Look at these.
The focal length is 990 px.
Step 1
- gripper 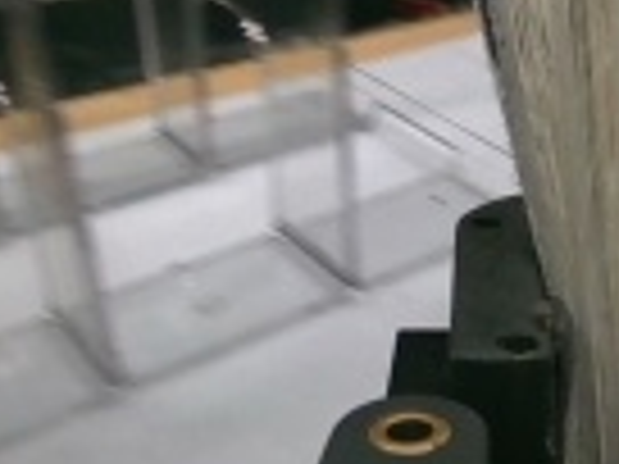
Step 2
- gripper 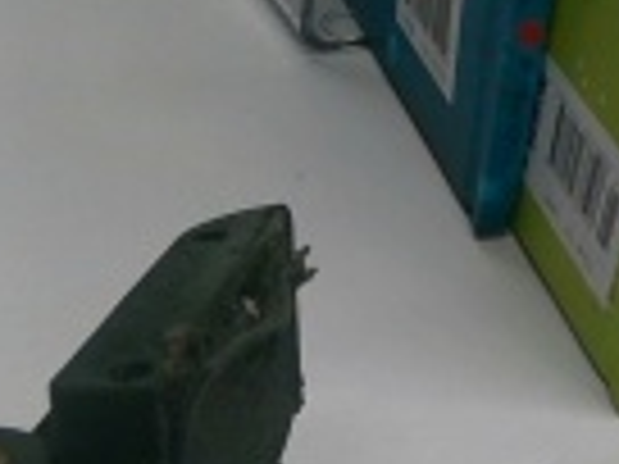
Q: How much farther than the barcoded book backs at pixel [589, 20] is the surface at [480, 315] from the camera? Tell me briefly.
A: Roughly 2.9 centimeters.
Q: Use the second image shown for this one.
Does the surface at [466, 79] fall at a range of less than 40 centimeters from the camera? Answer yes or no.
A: yes
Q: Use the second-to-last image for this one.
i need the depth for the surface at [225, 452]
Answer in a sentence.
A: Its depth is about 26.7 centimeters.
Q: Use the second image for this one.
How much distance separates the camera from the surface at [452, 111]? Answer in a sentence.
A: I'd say 21.1 centimeters.
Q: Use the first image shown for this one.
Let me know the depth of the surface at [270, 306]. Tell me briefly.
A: 31.6 centimeters or so.
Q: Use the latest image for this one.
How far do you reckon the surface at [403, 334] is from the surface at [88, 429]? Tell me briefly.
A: Best guess: 12.0 centimeters.
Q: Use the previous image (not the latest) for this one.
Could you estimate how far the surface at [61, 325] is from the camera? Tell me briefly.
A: Maybe 31.4 centimeters.
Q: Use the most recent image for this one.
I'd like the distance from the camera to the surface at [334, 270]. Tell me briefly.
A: Roughly 19.7 centimeters.
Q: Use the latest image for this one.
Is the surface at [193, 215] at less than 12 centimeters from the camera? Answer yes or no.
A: no
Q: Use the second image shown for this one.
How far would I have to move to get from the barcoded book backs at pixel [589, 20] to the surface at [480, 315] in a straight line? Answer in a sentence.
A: I'd say 6.2 centimeters.
